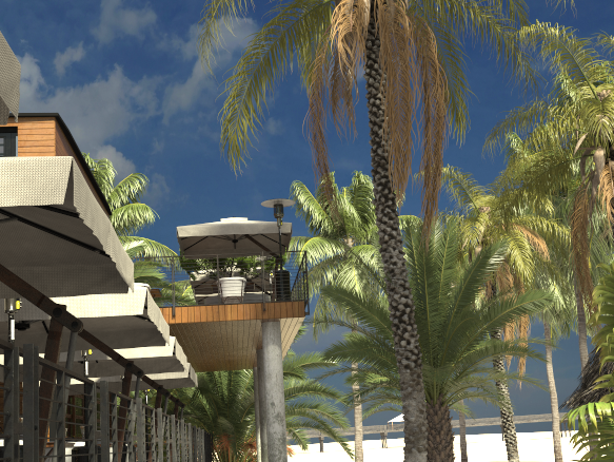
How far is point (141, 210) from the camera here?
41001 millimetres

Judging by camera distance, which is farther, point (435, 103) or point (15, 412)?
point (435, 103)

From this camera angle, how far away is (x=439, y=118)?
49.5ft

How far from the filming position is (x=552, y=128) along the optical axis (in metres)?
16.5

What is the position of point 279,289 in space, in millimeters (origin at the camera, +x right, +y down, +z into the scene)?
(-536, 1166, 18612)

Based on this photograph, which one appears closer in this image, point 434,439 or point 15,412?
point 15,412

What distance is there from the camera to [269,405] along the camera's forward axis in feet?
59.4

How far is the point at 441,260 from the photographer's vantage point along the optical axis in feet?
54.8

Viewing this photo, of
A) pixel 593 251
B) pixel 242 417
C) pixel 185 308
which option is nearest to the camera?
pixel 185 308

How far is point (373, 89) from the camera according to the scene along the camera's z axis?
15674 mm

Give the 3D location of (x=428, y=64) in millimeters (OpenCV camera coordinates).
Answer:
(1976, -2695, 15192)

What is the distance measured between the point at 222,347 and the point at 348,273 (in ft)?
77.7

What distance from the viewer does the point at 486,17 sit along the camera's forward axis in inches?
637

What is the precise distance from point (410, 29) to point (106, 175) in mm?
31268

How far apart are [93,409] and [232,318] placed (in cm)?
1321

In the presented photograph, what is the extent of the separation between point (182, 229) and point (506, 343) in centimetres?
712

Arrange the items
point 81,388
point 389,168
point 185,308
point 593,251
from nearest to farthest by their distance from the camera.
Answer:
point 389,168, point 81,388, point 185,308, point 593,251

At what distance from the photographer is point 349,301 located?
17.4 meters

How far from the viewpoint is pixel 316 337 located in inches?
1841

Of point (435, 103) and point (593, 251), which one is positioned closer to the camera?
point (435, 103)

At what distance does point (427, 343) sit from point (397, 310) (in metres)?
1.37

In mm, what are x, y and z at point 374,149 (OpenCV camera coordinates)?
(1123, -1349, 15479)

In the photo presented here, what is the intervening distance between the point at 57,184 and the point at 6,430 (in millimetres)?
1293
